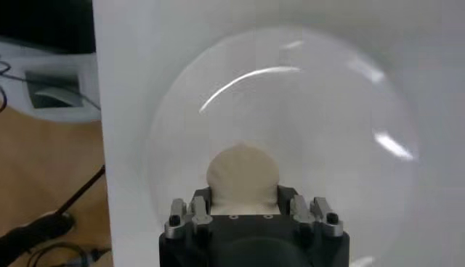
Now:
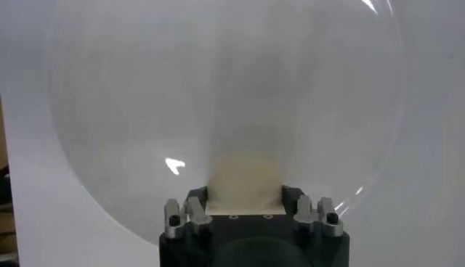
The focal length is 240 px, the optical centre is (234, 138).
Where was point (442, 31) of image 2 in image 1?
[441, 105]
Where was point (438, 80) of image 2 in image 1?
[443, 142]
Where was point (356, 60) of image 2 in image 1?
[372, 135]
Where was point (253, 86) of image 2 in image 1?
[292, 160]
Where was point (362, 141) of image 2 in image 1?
[384, 196]
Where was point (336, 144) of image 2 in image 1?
[362, 200]
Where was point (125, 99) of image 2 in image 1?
[196, 176]
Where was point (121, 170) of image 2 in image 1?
hidden
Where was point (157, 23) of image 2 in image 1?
[219, 120]
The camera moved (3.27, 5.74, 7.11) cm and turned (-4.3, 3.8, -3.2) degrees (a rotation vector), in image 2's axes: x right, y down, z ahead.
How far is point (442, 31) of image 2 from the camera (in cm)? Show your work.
Match in image 1: (441, 105)
Lens distortion: small
Without the rotation = (441, 105) rotated by (4.3, -3.8, 3.2) degrees = (419, 99)
Disparity in y = 99 - 31 = 68 px
Pixels from centre = 99 - 138 = -39 px
Depth = (focal length · move down - pixels from centre · move ahead) / disparity = (240 · 5.74 - (-39) · 7.11) / 68 = (1377.6 - (-277.29)) / 68 = 1654.89 / 68 = 24.3 cm
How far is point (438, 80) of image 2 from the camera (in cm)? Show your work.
Match in image 1: (443, 142)
Lens distortion: small
Without the rotation = (443, 142) rotated by (4.3, -3.8, 3.2) degrees = (416, 135)
Disparity in y = 135 - 80 = 55 px
Pixels from centre = 135 - 138 = -3 px
Depth = (focal length · move down - pixels from centre · move ahead) / disparity = (240 · 5.74 - (-3) · 7.11) / 55 = (1377.6 - (-21.33)) / 55 = 1398.93 / 55 = 25.4 cm
